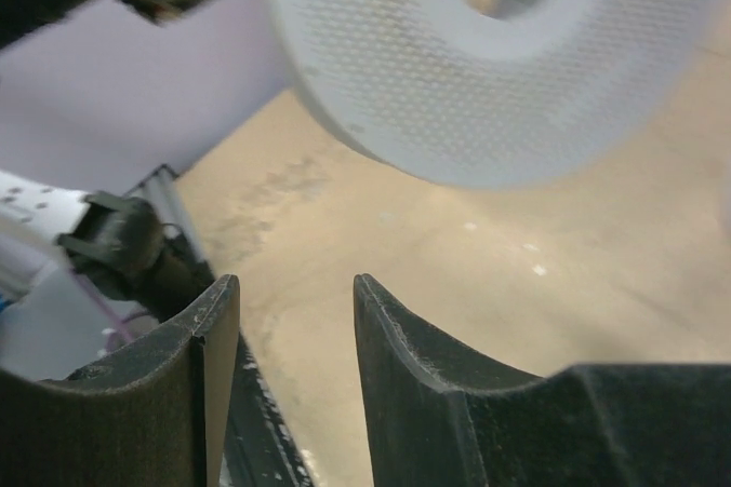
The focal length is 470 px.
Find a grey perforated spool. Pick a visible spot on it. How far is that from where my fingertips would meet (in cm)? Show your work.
Where the fingertips would meet: pixel (295, 283), depth ≈ 15.0 cm
Grey perforated spool: pixel (484, 100), depth ≈ 19.5 cm
Forward = object depth - fingertip depth = 19.5 - 15.0 = 4.5 cm
Right of the fingertips ≈ 7.8 cm
Down from the fingertips ≈ -7.1 cm
Total distance = sqrt(forward^2 + right^2 + down^2) = sqrt(4.5^2 + 7.8^2 + (-7.1)^2) = 11.5 cm
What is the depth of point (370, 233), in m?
0.455
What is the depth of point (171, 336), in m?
0.094
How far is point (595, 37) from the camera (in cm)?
19.3
